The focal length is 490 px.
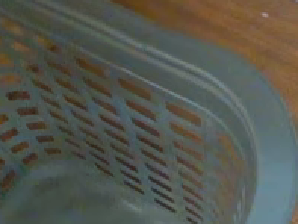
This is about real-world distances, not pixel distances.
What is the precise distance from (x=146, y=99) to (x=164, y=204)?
20.4 cm

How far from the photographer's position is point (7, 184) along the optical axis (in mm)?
526

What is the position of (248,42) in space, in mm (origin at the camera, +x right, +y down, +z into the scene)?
(123, -84, 595)

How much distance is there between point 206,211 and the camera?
39.8cm

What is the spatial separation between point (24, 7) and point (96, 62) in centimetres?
5.3

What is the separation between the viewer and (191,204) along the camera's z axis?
1.371 ft

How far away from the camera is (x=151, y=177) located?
0.43 m

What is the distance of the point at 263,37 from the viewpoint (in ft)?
1.95

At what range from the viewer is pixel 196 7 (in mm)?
642

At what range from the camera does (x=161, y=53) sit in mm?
252

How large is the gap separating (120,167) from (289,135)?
10.63 inches

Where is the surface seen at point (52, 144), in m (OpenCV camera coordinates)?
(-0.099, 0.034, 0.520)

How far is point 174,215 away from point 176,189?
7.7 centimetres

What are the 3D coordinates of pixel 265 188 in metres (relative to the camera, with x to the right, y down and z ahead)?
(0.049, 0.032, 0.201)

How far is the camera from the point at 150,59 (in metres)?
0.26

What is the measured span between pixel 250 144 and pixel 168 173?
17.2 cm

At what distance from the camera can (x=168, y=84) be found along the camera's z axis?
26.7cm
